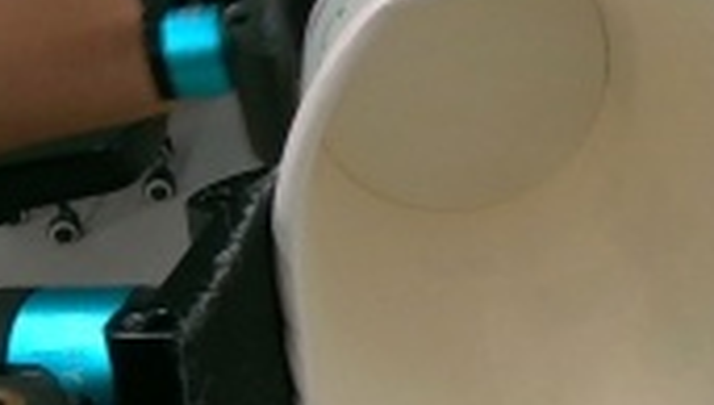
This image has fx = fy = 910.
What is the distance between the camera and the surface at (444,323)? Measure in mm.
About 141 millimeters
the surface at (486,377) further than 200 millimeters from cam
No
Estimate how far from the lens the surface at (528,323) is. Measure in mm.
About 144 millimeters
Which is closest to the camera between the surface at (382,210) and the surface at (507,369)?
The surface at (507,369)
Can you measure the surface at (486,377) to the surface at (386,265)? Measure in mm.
About 26 millimeters
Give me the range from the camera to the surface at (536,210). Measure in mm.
About 162 millimeters
